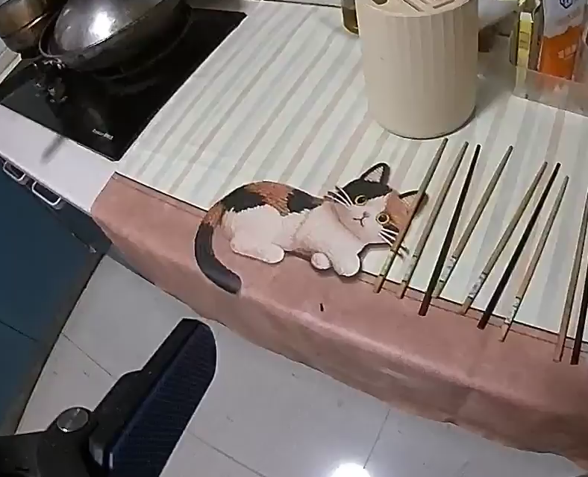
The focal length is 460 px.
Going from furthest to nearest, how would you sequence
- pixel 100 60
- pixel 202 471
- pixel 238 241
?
pixel 202 471 → pixel 100 60 → pixel 238 241

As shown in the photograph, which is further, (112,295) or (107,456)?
(112,295)

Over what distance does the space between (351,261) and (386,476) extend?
787 mm

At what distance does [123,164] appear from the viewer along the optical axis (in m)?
0.687

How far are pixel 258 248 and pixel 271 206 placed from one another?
0.058 metres

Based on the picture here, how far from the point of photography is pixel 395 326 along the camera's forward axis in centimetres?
45.8

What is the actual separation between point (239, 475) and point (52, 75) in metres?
1.055

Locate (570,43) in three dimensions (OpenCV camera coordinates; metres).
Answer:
(0.349, -0.252, 0.467)

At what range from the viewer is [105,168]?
699 mm

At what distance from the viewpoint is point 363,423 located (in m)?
1.102

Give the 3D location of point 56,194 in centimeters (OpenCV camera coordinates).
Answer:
(-42.2, -6.4, 72.0)

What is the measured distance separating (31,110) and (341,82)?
27.82 inches

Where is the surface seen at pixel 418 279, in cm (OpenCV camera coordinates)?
(13.2, 4.5, 47.6)

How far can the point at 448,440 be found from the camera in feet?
3.353

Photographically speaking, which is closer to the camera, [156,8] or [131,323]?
[156,8]

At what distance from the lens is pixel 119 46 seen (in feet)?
2.167

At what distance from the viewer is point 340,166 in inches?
22.53

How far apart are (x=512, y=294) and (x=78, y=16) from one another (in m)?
0.806

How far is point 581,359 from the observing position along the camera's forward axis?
0.382 m

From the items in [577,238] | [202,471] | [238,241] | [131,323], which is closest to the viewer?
[577,238]

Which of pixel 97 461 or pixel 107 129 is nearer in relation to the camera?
pixel 97 461

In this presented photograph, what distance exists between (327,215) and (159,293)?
41.87 inches

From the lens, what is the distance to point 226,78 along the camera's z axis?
72.3 cm
